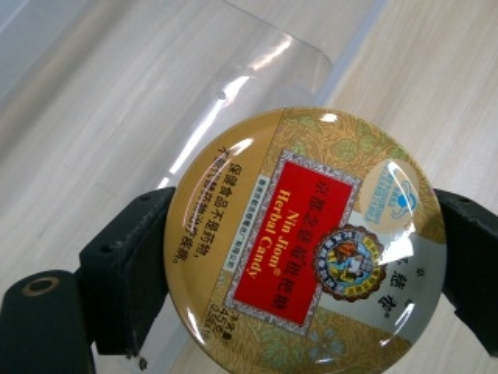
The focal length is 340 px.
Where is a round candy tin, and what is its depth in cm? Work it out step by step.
Pixel: (304, 245)
Edges: (165, 239), (444, 239)
Size in the image = 444 - 165 = 279 px
Actual size ≈ 6.5 cm
Depth = focal length · actual size / size in the image = 340 · 6.5 / 279 = 7.9 cm
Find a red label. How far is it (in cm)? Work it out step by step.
Pixel: (277, 285)
Edges: (267, 312), (318, 173)
Size in the image = √((318 - 267)² + (312 - 173)²) = 148 px
Actual size ≈ 3.4 cm
Depth = focal length · actual size / size in the image = 340 · 3.4 / 148 = 7.8 cm
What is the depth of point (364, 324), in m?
0.076
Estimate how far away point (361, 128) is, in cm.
8.0
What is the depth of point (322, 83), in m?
0.253
